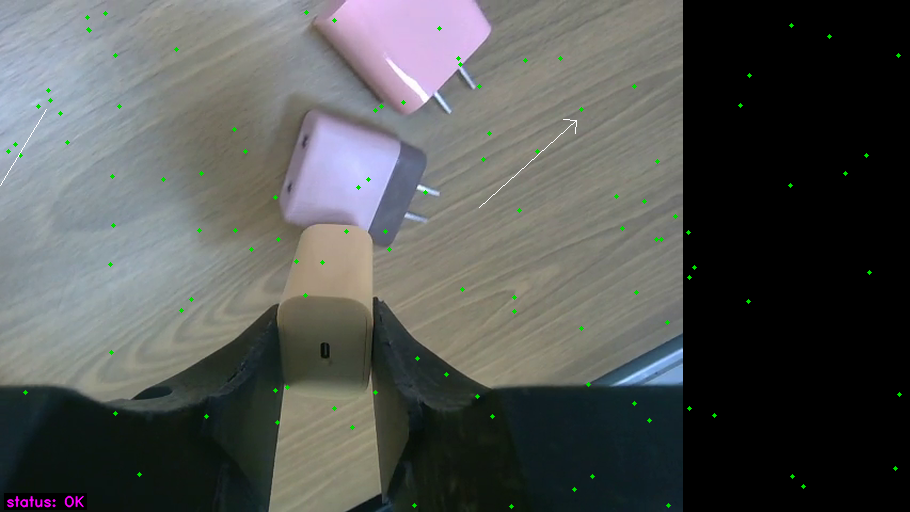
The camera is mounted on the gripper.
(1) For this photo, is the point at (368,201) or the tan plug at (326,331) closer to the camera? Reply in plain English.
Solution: The tan plug at (326,331), by the look of it.
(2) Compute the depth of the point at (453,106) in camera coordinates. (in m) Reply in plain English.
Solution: About 0.183 m from the camera.
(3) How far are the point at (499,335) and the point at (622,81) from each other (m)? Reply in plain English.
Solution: roughly 0.148 m
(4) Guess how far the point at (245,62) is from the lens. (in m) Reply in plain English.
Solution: Depth: 0.153 m.
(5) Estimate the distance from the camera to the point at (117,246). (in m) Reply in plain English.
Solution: About 0.168 m.
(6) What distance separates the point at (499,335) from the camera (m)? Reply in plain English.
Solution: Around 0.256 m.
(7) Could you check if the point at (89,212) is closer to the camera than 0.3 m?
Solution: Yes
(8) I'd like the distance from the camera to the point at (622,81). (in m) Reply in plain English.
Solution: 0.201 m.
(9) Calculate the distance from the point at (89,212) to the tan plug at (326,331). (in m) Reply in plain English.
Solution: Approximately 0.108 m.
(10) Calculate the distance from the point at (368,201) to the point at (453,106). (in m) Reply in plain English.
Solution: approx 0.063 m
